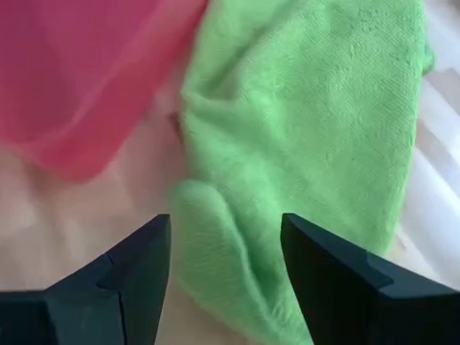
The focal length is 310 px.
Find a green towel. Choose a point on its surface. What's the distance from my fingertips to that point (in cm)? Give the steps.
Where the fingertips would meet: pixel (228, 226), depth ≈ 10.9 cm
Green towel: pixel (308, 66), depth ≈ 19.9 cm
Forward = object depth − fingertip depth = 19.9 − 10.9 = 9.0 cm
Right of the fingertips ≈ 6.0 cm
Down from the fingertips ≈ -8.8 cm
Distance = √(forward² + right² + down²) = √(9.0² + 6.0² + (-8.8)²) = 13.9 cm
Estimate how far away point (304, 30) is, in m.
0.21
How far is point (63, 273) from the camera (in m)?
0.15
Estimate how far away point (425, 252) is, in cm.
17.5
